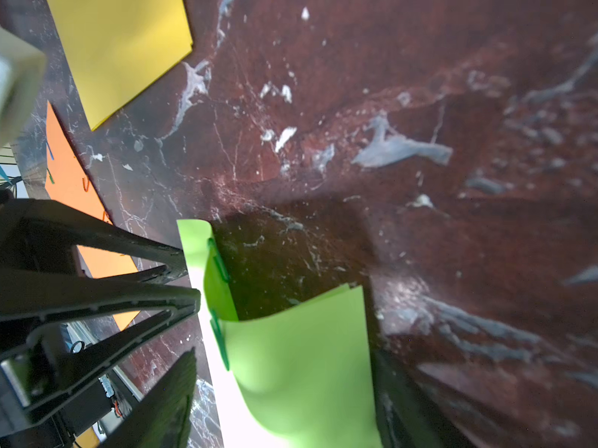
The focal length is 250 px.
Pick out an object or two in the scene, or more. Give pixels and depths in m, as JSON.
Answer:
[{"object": "yellow document", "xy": [120, 51], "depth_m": 0.137}]

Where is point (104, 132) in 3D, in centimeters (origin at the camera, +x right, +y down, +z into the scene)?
(-14.7, -6.5, 18.0)

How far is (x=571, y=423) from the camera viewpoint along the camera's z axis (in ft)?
0.234

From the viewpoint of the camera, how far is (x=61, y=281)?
9.4 centimetres

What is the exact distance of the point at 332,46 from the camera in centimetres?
7.6

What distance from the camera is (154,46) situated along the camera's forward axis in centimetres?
12.0

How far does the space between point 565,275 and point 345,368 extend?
0.069 metres

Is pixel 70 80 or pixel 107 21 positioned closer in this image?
pixel 107 21

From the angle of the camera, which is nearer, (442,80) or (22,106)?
(442,80)

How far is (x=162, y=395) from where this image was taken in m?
0.070

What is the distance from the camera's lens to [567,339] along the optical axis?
66 mm

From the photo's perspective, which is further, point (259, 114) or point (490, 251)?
point (259, 114)

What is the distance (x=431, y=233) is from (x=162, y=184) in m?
0.150

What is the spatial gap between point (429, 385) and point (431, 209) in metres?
0.058

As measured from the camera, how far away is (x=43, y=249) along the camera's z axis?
11.6cm

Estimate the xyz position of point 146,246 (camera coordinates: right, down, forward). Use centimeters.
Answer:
(-8.7, 1.2, 13.7)

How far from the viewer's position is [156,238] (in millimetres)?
180
